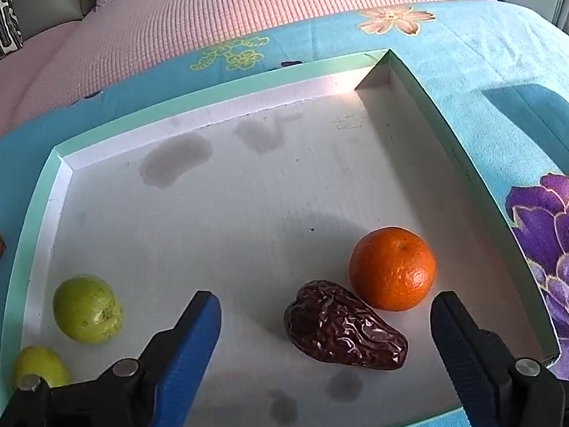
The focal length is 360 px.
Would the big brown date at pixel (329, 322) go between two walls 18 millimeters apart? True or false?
false
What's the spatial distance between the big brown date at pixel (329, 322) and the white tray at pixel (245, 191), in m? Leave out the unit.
0.112
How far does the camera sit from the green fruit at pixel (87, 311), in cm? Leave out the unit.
14.6
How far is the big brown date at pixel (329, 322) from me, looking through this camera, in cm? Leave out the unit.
13.8
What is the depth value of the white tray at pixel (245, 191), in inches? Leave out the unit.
8.6
